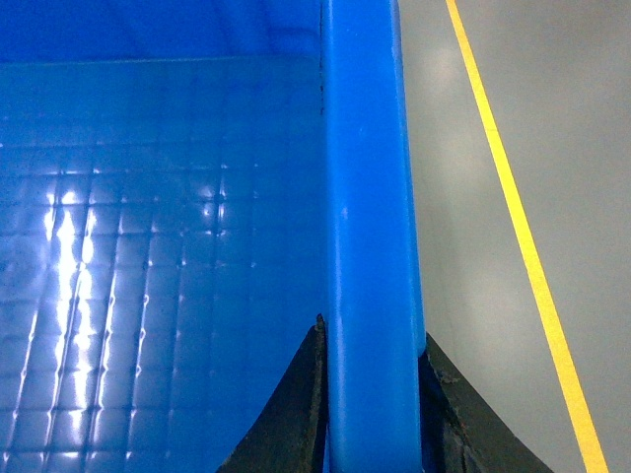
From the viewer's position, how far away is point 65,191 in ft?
0.825

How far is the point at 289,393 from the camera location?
7.1 centimetres

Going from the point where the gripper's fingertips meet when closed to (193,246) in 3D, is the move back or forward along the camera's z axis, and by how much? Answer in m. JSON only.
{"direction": "forward", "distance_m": 0.139}

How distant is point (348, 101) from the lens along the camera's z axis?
0.262 feet

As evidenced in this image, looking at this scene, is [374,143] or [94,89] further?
[94,89]

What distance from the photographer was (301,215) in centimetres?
23.8

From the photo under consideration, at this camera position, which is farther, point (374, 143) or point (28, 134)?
point (28, 134)

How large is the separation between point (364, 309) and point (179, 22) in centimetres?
24.1

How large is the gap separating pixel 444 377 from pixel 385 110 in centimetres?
5.4

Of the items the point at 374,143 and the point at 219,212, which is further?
the point at 219,212

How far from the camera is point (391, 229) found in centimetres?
7.4

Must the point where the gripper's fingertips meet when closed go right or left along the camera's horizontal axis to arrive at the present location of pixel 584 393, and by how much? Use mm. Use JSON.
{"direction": "right", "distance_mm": 717}

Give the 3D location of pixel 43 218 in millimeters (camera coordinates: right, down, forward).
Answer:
(-177, -16, 248)

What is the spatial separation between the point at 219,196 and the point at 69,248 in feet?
0.312

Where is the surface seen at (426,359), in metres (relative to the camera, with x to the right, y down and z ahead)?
(0.021, 0.024, 0.080)

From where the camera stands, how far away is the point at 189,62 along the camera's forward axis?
0.269 meters

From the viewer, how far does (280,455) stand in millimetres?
61

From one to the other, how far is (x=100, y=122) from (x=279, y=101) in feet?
0.402

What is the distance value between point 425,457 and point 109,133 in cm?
27.4

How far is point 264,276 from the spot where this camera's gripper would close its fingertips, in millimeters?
135

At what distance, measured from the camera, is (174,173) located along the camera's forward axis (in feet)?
0.838

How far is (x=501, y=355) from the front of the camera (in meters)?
1.171

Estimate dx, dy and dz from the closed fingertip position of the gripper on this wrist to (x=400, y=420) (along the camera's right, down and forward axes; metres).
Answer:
(0.005, 0.009, -0.031)

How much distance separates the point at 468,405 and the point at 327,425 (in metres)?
0.025

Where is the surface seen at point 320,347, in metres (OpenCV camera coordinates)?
(0.000, 0.022, 0.083)
